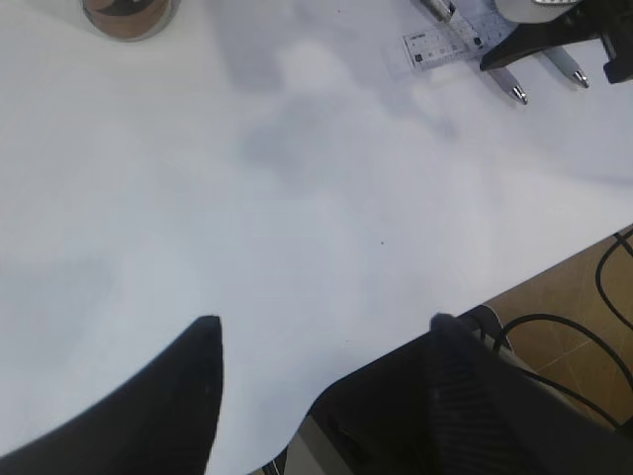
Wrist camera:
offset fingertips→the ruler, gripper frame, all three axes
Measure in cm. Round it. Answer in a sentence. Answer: The hand-frame displacement from the fingertips to the ruler is 11 cm right, 7 cm up and 29 cm forward.
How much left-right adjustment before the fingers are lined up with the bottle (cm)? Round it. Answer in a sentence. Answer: Taken left-right from the claw, the bottle is located 12 cm left.
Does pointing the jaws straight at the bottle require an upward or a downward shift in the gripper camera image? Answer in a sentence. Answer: For pointing at the bottle, the required shift in the wrist image is up.
